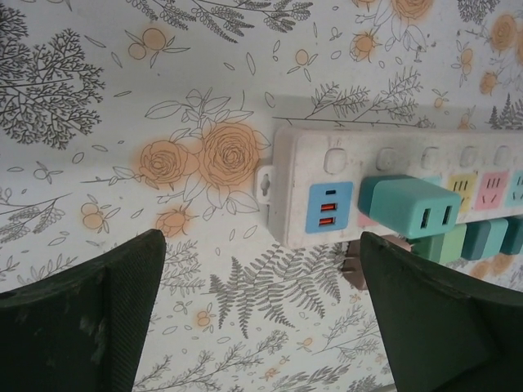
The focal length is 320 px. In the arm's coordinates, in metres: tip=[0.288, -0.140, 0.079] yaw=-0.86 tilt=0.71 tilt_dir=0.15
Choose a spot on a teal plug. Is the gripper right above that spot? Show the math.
Teal plug: at (409, 207)
Going straight down, the gripper lands at: (218, 197)
Offset right in the image ≈ 0.088 m
Offset up in the image ≈ 0.004 m
Image right, in the arm's axes = (cos(yaw), sin(yaw)) = (cos(-0.86), sin(-0.86)) = (0.652, -0.758)
Image up, in the arm's axes = (-sin(yaw), cos(yaw)) = (0.758, 0.652)
Move = offset right · image right + offset up · image up = 0.088 · (0.652, -0.758) + 0.004 · (0.758, 0.652) = (0.060, -0.064) m
New position = tip + move = (0.288, -0.140) + (0.060, -0.064) = (0.348, -0.204) m
Length of the move = √(0.060² + (-0.064)²) = 0.088 m
Lined up (within 0.02 m)? 0.088 ≥ 0.02, so no
